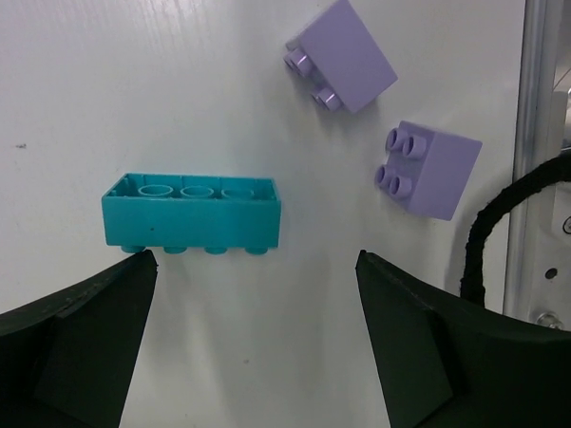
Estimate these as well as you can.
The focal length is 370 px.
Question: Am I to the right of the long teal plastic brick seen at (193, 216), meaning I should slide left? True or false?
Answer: true

